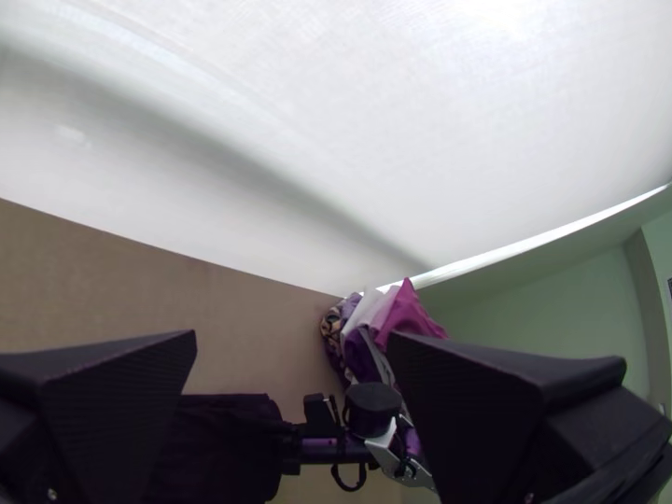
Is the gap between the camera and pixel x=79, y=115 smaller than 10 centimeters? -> no
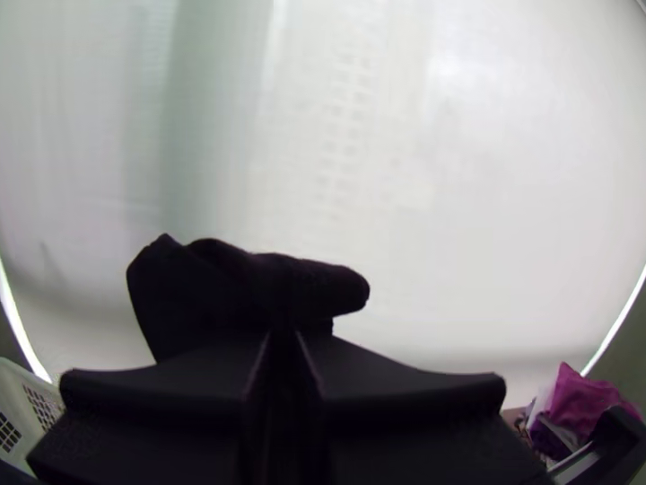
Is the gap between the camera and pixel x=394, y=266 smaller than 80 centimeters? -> yes
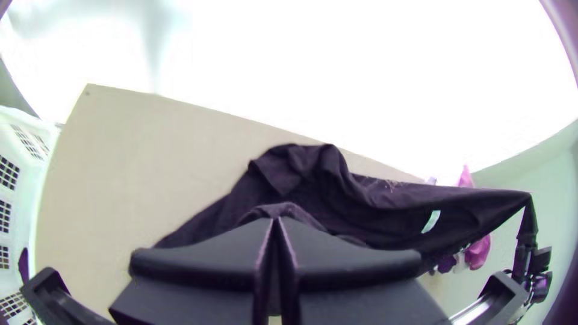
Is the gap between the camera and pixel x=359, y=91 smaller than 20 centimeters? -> no
